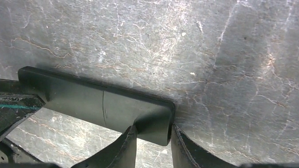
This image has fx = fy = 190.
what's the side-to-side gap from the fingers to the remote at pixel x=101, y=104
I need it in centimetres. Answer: 4.3 centimetres left, roughly.
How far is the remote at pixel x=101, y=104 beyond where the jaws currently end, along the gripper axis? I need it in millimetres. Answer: 21 millimetres along the approach axis.
